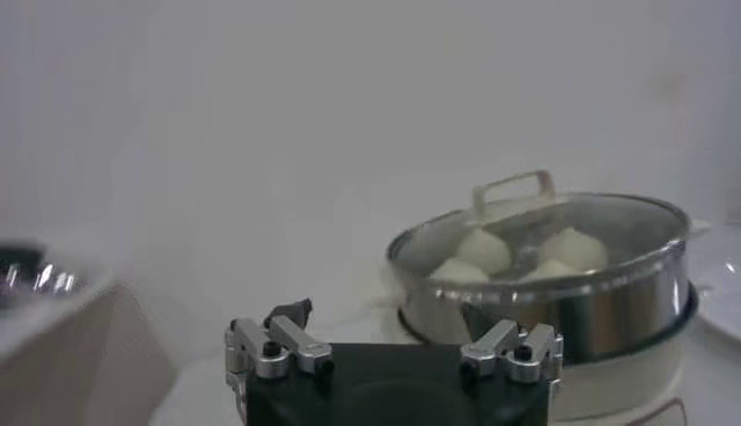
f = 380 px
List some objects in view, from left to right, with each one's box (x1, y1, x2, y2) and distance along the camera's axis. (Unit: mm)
shiny metal object: [387, 188, 690, 365], 291 mm
white steamed bun: [455, 228, 512, 276], 498 mm

